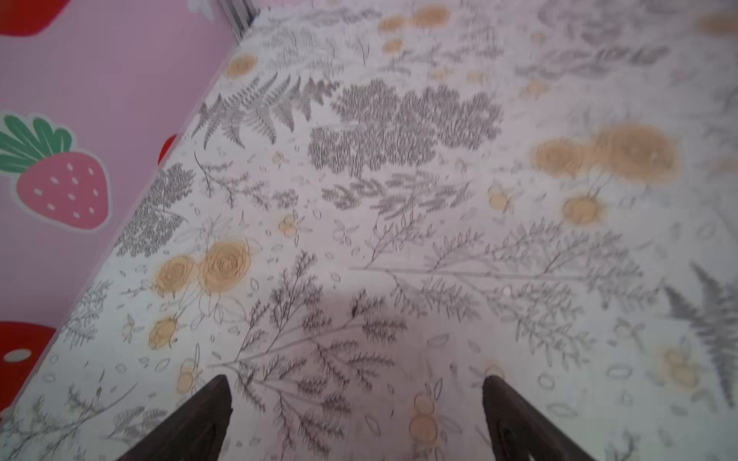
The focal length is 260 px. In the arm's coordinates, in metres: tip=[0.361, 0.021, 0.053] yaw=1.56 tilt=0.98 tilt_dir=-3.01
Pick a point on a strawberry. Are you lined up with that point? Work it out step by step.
Strawberry: at (62, 179)
Spot straight below the gripper: (377, 386)
Offset right in the picture ≈ -0.292 m
Offset up in the picture ≈ 0.165 m
Picture right, in the arm's axes = (cos(yaw), sin(yaw)) = (cos(1.56), sin(1.56)) = (0.011, 1.000)
Picture up, in the arm's axes = (-sin(yaw), cos(yaw)) = (-1.000, 0.011)
Move = offset right × picture right + offset up × picture up = -0.292 × (0.011, 1.000) + 0.165 × (-1.000, 0.011) = (-0.168, -0.290) m
Target = tip + move = (0.361, 0.021) + (-0.168, -0.290) = (0.193, -0.269) m
Distance to move = √((-0.168)² + (-0.290)²) = 0.335 m
Lined up (within 0.02 m)? 0.335 ≥ 0.02, so no
